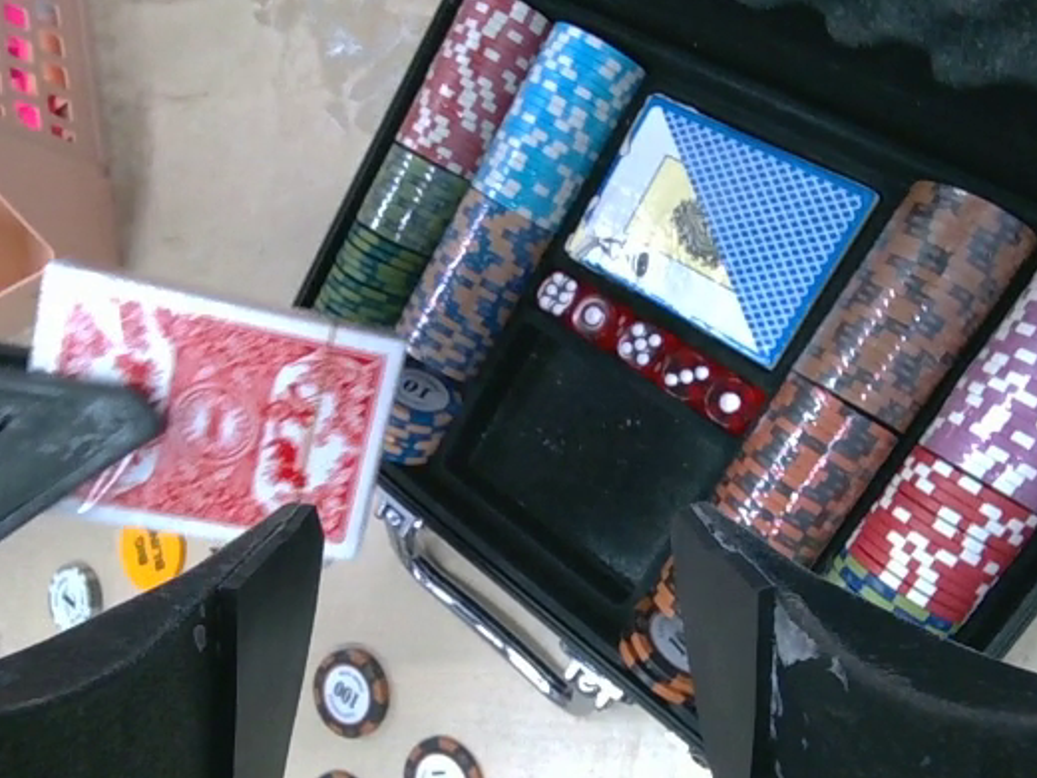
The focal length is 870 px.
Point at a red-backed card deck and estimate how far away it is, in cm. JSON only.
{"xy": [269, 383], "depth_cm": 22.7}
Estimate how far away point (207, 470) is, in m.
0.23
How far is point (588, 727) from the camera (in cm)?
34.4
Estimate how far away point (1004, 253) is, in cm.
24.3
